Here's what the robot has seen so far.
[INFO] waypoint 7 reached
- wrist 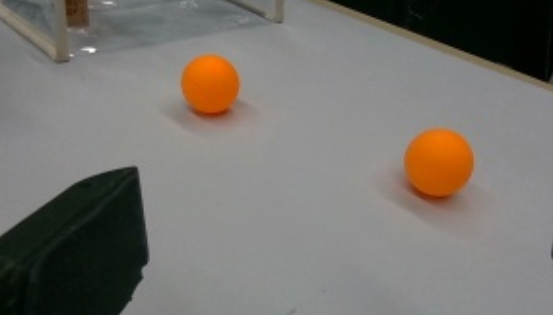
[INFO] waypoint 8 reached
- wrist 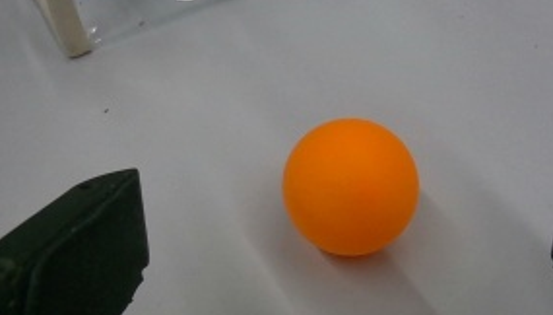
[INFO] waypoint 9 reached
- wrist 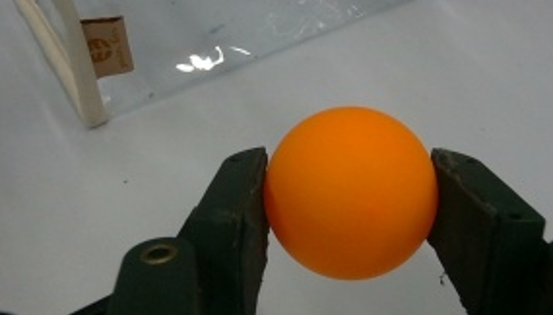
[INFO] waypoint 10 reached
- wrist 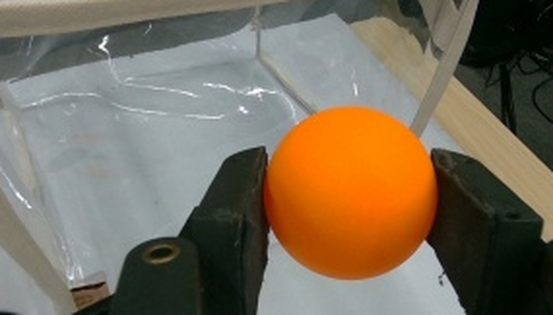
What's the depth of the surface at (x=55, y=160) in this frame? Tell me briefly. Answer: The depth of the surface at (x=55, y=160) is 34.2 centimetres.
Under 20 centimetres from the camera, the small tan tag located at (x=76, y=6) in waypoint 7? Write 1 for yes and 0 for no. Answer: 0
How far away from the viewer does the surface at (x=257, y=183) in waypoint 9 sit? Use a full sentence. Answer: The surface at (x=257, y=183) in waypoint 9 sits 8.2 centimetres from the camera.
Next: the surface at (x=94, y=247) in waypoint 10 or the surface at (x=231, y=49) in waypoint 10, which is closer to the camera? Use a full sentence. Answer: Looking at the surface at (x=94, y=247) in waypoint 10 and the surface at (x=231, y=49) in waypoint 10, the camera sits closer to the surface at (x=94, y=247) in waypoint 10.
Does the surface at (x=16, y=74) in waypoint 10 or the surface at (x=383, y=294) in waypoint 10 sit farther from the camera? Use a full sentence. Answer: Of the surface at (x=16, y=74) in waypoint 10 and the surface at (x=383, y=294) in waypoint 10, the one farther from the camera is the surface at (x=16, y=74) in waypoint 10.
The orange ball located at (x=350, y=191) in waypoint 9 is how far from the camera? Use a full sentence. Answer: The camera sees the orange ball located at (x=350, y=191) in waypoint 9 at a depth of 6.9 centimetres.
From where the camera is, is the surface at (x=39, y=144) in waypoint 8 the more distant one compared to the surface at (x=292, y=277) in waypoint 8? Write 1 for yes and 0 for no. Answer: 1
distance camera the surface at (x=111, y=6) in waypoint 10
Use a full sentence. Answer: The range from the camera to the surface at (x=111, y=6) in waypoint 10 is 12.6 centimetres.
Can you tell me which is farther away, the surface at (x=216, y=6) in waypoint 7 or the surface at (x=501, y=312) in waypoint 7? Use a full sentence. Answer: Comparing the surface at (x=501, y=312) in waypoint 7 and the surface at (x=216, y=6) in waypoint 7, the more distant object is the surface at (x=216, y=6) in waypoint 7.
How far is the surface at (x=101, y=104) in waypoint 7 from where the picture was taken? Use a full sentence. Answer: The depth of the surface at (x=101, y=104) in waypoint 7 is 30.8 centimetres.
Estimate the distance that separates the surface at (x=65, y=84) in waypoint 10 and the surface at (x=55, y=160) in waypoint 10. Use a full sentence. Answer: The straight-line distance between the surface at (x=65, y=84) in waypoint 10 and the surface at (x=55, y=160) in waypoint 10 is 7.9 centimetres.
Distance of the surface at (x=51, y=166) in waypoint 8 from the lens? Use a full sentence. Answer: From the lens, the surface at (x=51, y=166) in waypoint 8 is about 16.2 centimetres away.
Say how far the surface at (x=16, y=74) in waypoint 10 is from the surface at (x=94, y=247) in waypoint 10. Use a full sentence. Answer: The distance from the surface at (x=16, y=74) in waypoint 10 to the surface at (x=94, y=247) in waypoint 10 is 17.2 centimetres.
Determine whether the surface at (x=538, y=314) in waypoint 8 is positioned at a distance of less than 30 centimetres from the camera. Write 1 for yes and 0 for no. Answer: 1
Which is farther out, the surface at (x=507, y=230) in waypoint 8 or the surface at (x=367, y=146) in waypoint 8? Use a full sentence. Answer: In terms of distance to the camera, between the surface at (x=507, y=230) in waypoint 8 and the surface at (x=367, y=146) in waypoint 8 the larger belongs to the surface at (x=507, y=230) in waypoint 8.
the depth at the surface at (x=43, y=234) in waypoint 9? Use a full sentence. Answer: The surface at (x=43, y=234) in waypoint 9 appears at a camera distance of 19.0 centimetres.
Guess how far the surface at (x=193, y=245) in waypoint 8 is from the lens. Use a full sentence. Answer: Along the camera's viewing axis, the surface at (x=193, y=245) in waypoint 8 is 14.0 centimetres out.
